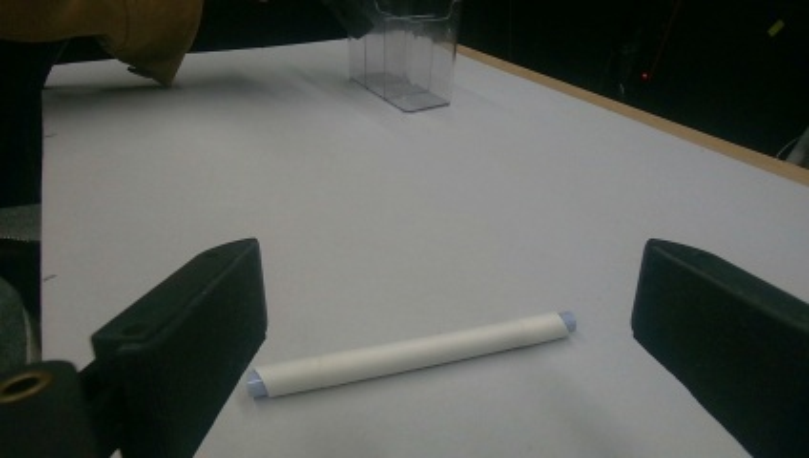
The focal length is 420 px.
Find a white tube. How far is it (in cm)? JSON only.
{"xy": [411, 355], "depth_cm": 17.8}
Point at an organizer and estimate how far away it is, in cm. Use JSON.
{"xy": [405, 52], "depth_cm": 39.5}
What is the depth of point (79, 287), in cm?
21.1
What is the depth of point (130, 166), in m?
0.31
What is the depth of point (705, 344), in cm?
7.6
